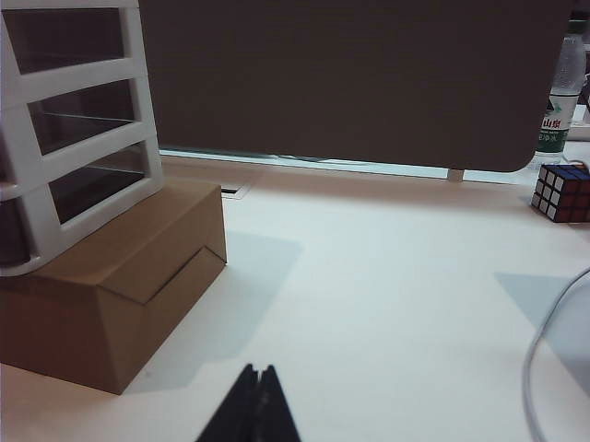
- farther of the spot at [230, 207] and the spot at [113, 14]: The spot at [230, 207].
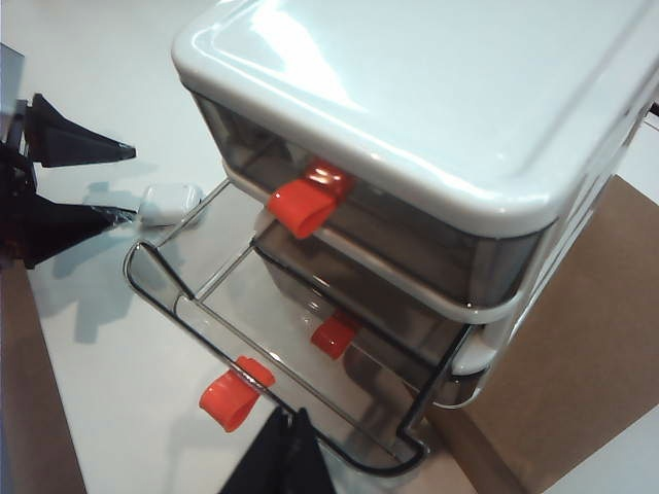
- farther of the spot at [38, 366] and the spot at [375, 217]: The spot at [38, 366].
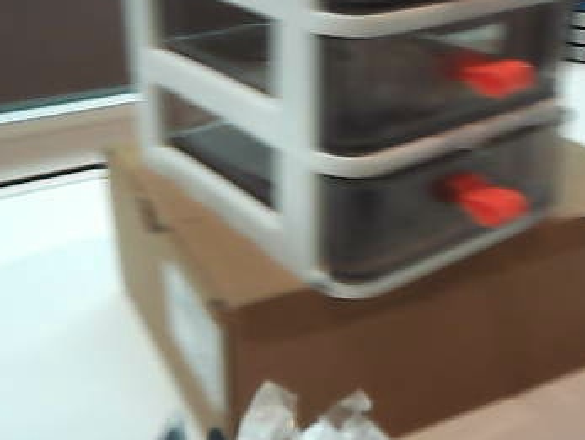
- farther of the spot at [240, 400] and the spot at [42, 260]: The spot at [42, 260].
